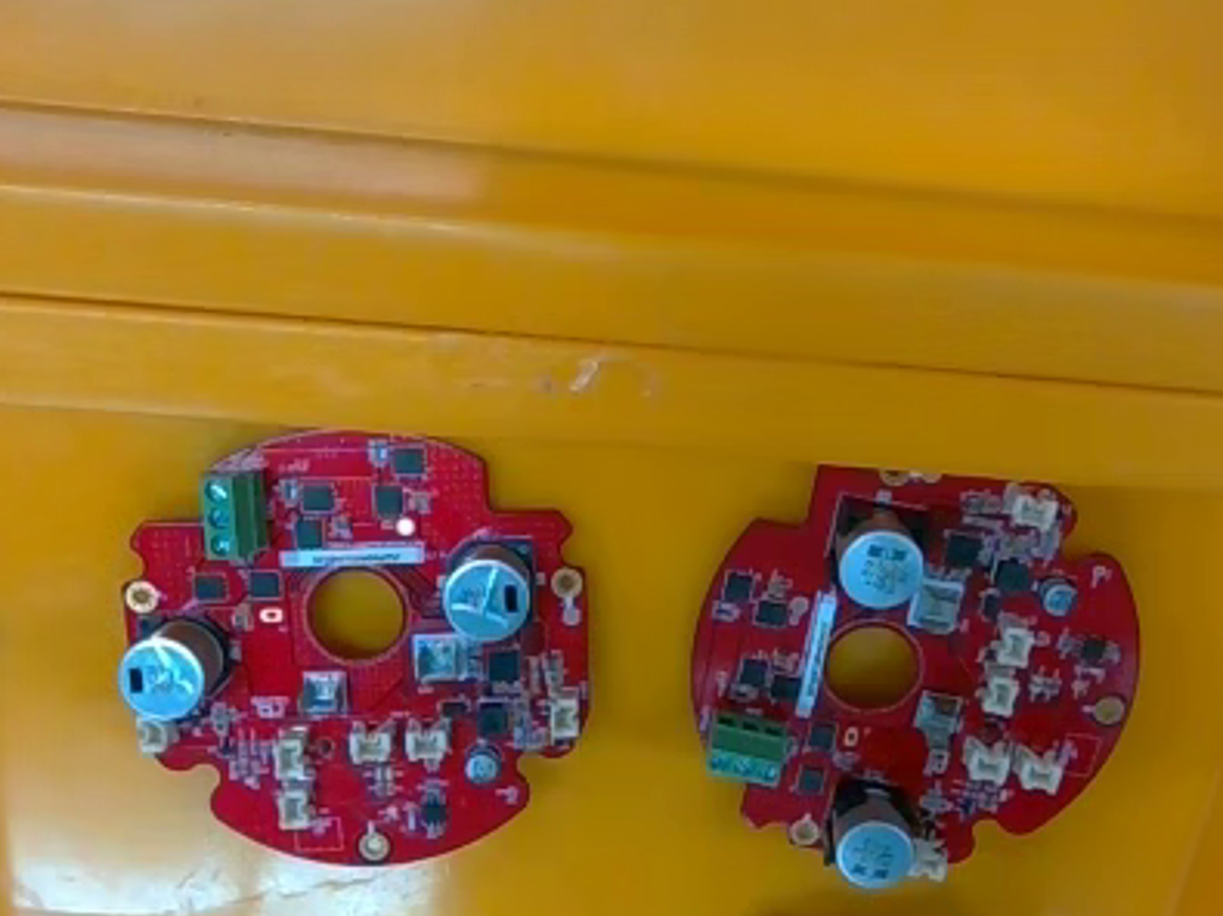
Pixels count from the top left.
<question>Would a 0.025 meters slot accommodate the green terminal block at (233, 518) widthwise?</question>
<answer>yes</answer>
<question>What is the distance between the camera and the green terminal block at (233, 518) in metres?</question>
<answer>0.230 meters</answer>
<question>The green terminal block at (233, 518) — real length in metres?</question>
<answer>0.017 meters</answer>
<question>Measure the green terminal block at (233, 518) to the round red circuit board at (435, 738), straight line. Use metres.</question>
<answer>0.059 meters</answer>
